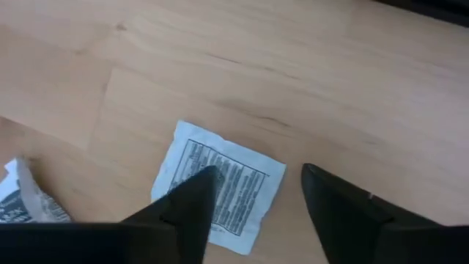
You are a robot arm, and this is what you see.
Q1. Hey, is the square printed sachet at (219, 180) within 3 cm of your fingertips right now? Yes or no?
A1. yes

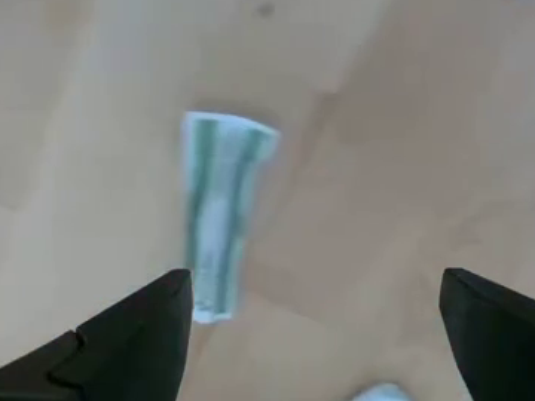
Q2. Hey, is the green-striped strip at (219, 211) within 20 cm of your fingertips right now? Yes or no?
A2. yes

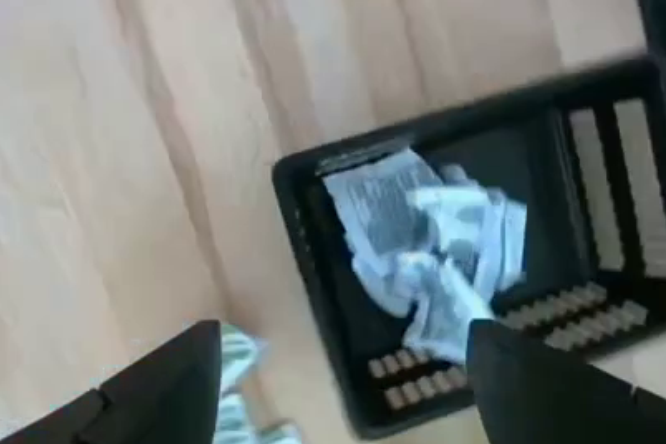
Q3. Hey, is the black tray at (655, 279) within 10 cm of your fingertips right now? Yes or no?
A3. no

